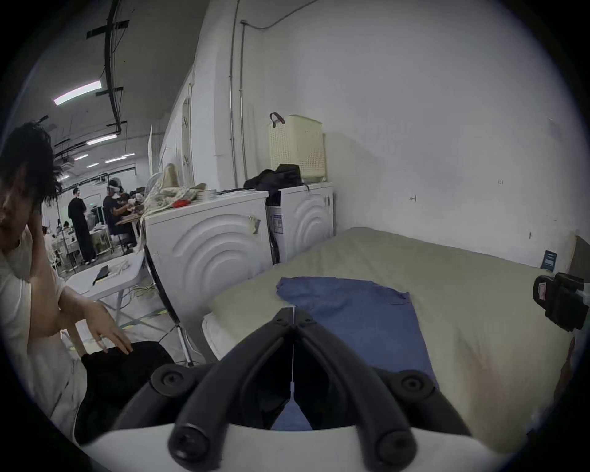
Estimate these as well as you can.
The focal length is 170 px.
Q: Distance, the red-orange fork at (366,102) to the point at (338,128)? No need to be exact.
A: I don't see the red-orange fork anywhere in the frame.
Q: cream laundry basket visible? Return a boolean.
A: true
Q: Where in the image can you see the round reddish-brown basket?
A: I can't find the round reddish-brown basket in this picture.
